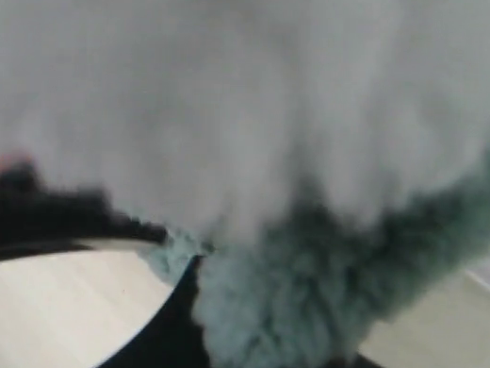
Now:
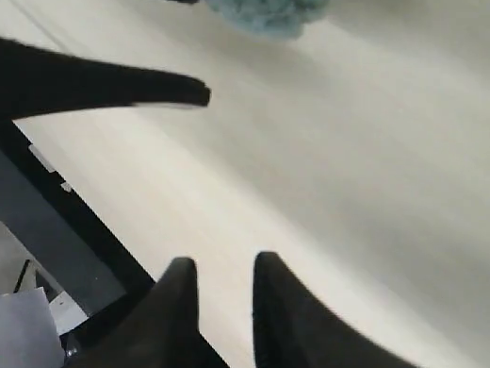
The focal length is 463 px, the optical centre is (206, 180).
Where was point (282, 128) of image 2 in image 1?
hidden
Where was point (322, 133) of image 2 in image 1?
hidden
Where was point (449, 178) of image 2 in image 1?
out of view
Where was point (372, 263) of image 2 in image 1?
out of view
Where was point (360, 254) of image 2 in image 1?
out of view
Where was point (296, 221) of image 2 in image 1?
out of view
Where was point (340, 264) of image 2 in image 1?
out of view
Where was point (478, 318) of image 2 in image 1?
out of view
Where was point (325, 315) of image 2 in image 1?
on the gripper
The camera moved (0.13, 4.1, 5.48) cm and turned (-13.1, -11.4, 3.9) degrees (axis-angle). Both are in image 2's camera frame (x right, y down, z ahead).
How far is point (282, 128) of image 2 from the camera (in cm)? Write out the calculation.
Same point in image 1: hidden, so can't triangulate
Depth by eye ~ 19.1 cm
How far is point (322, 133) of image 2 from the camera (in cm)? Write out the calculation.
Same point in image 1: hidden, so can't triangulate
Depth by eye ~ 17.8 cm
